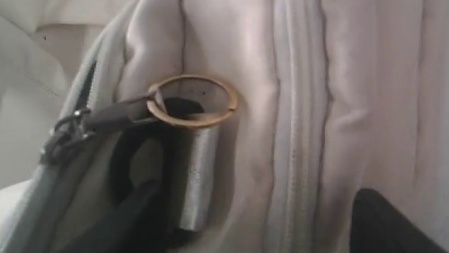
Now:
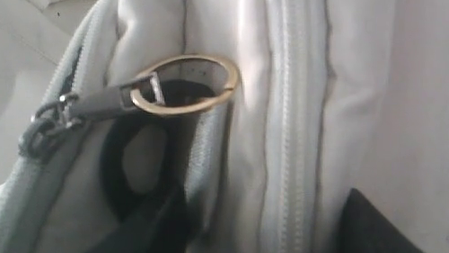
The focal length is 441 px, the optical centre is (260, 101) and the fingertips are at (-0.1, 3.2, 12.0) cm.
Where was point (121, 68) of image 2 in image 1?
[130, 87]
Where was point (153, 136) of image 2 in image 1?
[154, 148]
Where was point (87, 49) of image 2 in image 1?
[100, 71]
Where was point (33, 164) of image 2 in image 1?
[52, 171]
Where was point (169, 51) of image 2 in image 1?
[168, 73]
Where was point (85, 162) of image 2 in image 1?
[97, 170]
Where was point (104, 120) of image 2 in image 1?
[114, 132]
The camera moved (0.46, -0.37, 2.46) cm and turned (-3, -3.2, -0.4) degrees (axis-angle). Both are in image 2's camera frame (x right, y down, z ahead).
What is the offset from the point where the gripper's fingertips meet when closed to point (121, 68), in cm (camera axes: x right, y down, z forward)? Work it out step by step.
Same point in image 1: (130, 87)
Lens distortion: small
Corrected for the turn = (130, 87) rotated by (3, 3.2, 0.4) degrees = (156, 63)
Disparity in x = 156 - 121 = 35 px
Pixels from centre = 156 - 260 = -104 px
Depth = (focal length · move right - pixels from centre · move ahead) / disparity = (441 · 0.46 - (-104) · 2.46) / 35 = (202.86 - (-255.84)) / 35 = 458.7 / 35 = 13.1 cm
Right of the camera = (x - centre x) · depth / focal length = (121 - 260) · 13.1 / 441 = -4.1 cm
Down from the camera = (y - centre y) · depth / focal length = (68 - 101) · 13.1 / 441 = -1.0 cm
From the fingertips = (right, down, depth) - fingertips = (-4.1, -1.0, 13.1) - (-0.1, 3.2, 12.0) = (-4.0, -4.2, 1.1) cm
Between the fingers? no
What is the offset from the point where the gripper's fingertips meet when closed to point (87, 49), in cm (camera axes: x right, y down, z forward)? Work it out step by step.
Same point in image 1: (100, 71)
Lens distortion: small
Corrected for the turn = (100, 71) rotated by (3, 3.2, 0.4) degrees = (127, 47)
Disparity in x = 127 - 87 = 40 px
Pixels from centre = 127 - 260 = -133 px
Depth = (focal length · move right - pixels from centre · move ahead) / disparity = (441 · 0.46 - (-133) · 2.46) / 40 = (202.86 - (-327.18)) / 40 = 530.04 / 40 = 13.3 cm
Right of the camera = (x - centre x) · depth / focal length = (87 - 260) · 13.3 / 441 = -5.2 cm
Down from the camera = (y - centre y) · depth / focal length = (49 - 101) · 13.3 / 441 = -1.6 cm
From the fingertips = (right, down, depth) - fingertips = (-5.2, -1.6, 13.3) - (-0.1, 3.2, 12.0) = (-5.1, -4.8, 1.3) cm
Between the fingers? no
